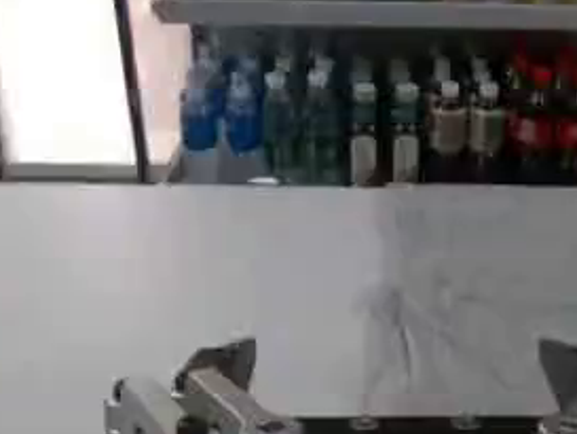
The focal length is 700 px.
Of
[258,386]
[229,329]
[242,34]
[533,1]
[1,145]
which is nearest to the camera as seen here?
[258,386]

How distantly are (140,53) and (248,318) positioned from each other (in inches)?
38.15

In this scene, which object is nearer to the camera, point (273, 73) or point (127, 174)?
point (273, 73)

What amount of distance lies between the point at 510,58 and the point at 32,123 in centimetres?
134.5

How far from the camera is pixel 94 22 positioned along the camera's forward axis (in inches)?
72.11

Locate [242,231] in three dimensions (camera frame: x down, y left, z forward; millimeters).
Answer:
(8, 24, 387)

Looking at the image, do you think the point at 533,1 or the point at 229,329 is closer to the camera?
the point at 229,329

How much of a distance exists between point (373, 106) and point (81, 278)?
2.923 ft

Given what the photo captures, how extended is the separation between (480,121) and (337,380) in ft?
3.155

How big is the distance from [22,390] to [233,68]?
1.093 m

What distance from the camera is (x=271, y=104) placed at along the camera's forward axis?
118.5 centimetres

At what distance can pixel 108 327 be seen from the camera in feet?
1.060

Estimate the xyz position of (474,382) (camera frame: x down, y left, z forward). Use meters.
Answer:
(0.067, -0.076, 0.280)

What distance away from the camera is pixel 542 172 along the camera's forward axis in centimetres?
121.0

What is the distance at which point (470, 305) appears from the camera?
1.058ft

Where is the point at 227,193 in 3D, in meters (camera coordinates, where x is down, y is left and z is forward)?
(-0.014, 0.036, 0.425)

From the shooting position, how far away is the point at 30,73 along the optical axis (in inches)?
75.35

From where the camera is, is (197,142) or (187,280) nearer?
(187,280)

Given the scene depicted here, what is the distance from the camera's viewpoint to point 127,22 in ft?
3.474

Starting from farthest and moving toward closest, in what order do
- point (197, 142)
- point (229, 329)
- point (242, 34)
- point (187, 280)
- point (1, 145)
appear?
1. point (1, 145)
2. point (242, 34)
3. point (197, 142)
4. point (187, 280)
5. point (229, 329)

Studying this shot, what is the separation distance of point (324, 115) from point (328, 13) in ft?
0.601

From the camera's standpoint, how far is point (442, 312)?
1.046 ft

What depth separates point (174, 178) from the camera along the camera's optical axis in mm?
1308
